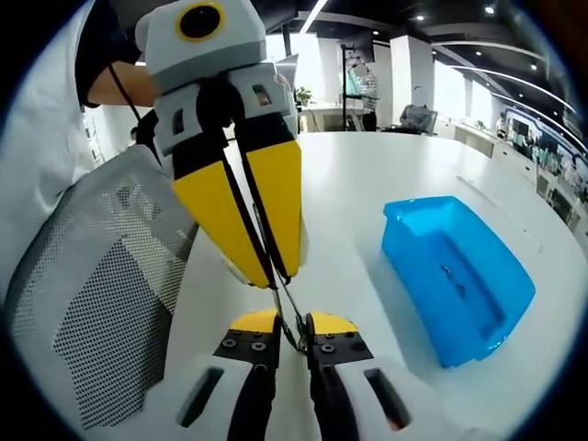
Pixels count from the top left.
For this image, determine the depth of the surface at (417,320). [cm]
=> Roughly 13 cm from the viewpoint.
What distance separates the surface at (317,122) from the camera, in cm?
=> Roughly 269 cm from the viewpoint.
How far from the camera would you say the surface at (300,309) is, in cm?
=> 16 cm, roughly.
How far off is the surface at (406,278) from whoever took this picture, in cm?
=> Somewhere near 15 cm.
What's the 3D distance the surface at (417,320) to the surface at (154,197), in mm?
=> About 336 mm, straight-line.
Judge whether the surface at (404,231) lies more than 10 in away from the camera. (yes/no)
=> no
